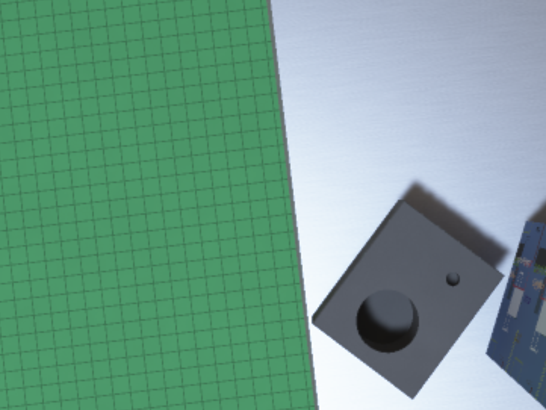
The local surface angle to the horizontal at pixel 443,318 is 0°.
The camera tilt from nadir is 2°.
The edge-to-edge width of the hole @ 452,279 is 0.6cm.
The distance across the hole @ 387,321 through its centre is 2.6cm.
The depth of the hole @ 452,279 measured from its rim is 0.8cm.
